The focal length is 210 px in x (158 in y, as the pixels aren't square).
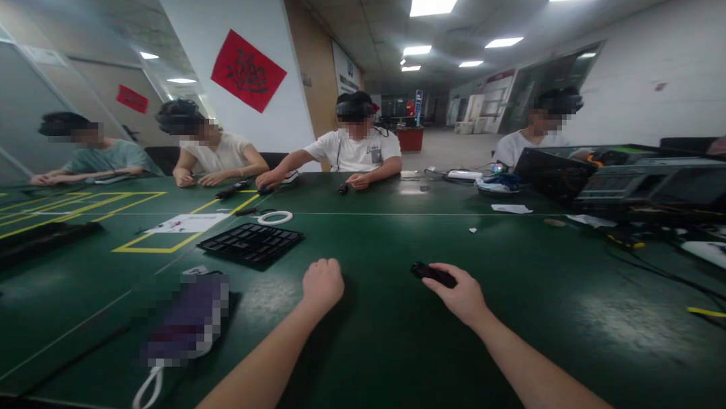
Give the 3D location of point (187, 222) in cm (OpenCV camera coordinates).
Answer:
(-63.7, 9.1, 76.5)

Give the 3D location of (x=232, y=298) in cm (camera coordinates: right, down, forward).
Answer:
(-25.6, 24.5, 39.4)

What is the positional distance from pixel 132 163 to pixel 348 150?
1.795m

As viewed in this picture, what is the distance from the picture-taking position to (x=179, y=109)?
110.7 centimetres

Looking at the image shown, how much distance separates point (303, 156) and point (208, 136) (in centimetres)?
52.4

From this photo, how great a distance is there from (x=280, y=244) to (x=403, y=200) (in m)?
0.513

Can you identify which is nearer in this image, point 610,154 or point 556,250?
point 556,250

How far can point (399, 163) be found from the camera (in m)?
1.133

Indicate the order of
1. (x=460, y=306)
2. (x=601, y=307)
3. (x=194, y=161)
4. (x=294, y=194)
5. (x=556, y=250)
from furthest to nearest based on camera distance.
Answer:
(x=194, y=161) > (x=294, y=194) > (x=556, y=250) > (x=601, y=307) > (x=460, y=306)

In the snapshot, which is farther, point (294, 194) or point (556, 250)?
point (294, 194)

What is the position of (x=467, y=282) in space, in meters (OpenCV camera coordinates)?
(0.170, 0.168, 0.323)

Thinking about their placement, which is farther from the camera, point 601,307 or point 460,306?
point 601,307

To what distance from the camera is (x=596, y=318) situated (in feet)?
1.066

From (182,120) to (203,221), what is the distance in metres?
0.835

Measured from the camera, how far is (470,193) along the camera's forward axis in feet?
2.816

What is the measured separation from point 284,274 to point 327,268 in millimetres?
128

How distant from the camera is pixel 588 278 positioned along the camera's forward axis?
16.33 inches

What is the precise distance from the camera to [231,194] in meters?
0.994

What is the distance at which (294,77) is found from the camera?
100.44 inches

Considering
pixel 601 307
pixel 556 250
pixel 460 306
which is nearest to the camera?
pixel 460 306

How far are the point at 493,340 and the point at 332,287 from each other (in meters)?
0.252

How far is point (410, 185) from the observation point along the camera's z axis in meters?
1.002

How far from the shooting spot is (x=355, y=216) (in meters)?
0.709
